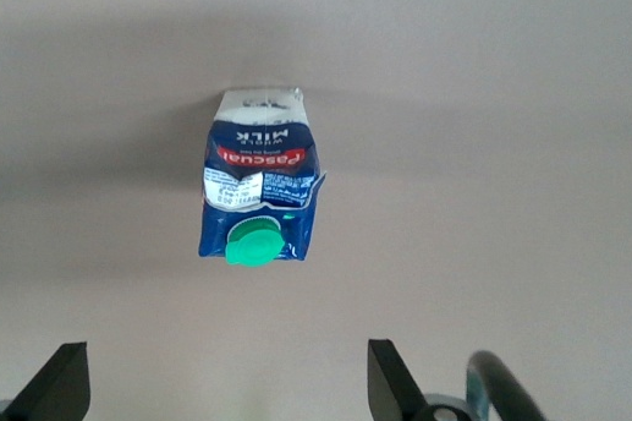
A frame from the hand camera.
| the milk at (257, 204) offset from fingertips (millimeters) | right 11 / up 30 / forward 113 |
